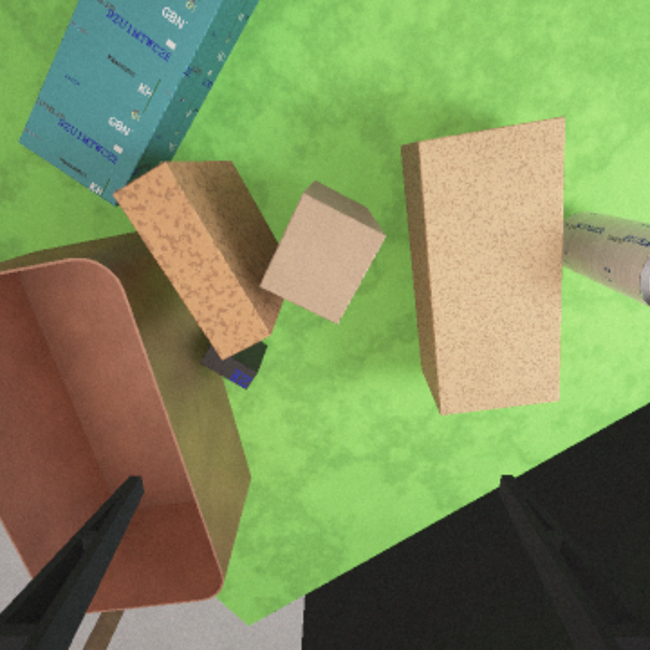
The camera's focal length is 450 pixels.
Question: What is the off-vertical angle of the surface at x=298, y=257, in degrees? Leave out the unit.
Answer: 90

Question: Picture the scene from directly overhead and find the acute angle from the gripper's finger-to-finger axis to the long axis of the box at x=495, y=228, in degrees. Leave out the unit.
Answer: 81

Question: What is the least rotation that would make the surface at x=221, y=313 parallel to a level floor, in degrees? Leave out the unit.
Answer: 0

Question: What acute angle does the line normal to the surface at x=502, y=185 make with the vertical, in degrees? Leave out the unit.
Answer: 0

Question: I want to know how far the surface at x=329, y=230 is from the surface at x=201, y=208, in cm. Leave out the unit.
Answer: 7.5

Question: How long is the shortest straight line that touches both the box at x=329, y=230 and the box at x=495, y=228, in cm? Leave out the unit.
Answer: 3.5

